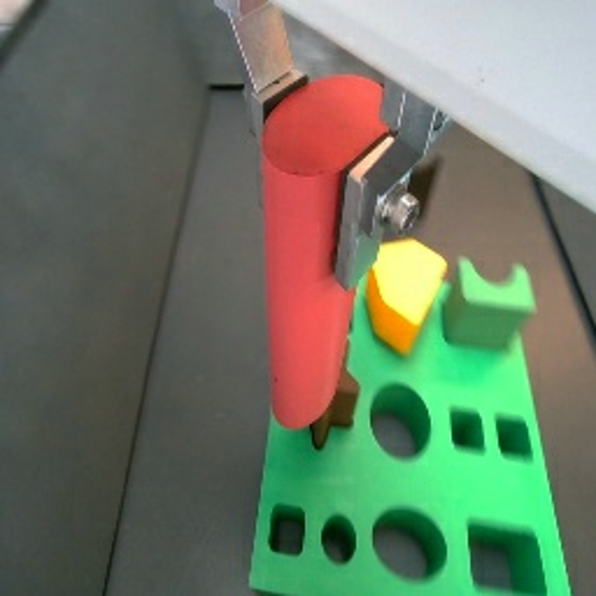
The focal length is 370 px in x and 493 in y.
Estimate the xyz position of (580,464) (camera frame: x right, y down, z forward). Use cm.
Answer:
(27.6, 11.7, 34.4)

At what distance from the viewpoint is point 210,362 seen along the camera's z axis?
39.8 cm

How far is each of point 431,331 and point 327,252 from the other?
24.4 centimetres

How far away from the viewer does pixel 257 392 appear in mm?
382

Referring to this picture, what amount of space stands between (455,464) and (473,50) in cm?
28.9

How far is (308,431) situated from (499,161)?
441 mm

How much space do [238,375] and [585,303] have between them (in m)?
0.406

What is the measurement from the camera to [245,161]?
54.3cm

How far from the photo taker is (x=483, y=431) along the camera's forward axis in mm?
311

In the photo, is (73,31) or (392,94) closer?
(392,94)

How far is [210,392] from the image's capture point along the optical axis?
0.383 meters

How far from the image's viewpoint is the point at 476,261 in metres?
0.454

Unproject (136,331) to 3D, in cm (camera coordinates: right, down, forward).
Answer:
(-16.7, 2.5, 39.1)

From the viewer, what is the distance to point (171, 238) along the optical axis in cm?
46.4

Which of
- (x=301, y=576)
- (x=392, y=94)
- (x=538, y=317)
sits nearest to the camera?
(x=392, y=94)

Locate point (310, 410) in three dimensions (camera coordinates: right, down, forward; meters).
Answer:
(0.012, 0.050, 0.223)

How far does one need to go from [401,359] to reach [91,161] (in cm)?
36.7

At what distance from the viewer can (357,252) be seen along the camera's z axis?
0.134m

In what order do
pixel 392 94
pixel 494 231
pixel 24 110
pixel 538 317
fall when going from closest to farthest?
pixel 392 94 → pixel 24 110 → pixel 538 317 → pixel 494 231

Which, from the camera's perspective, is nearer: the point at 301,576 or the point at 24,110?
the point at 301,576

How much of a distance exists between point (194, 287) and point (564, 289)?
0.446 m

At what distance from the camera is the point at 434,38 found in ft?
0.223
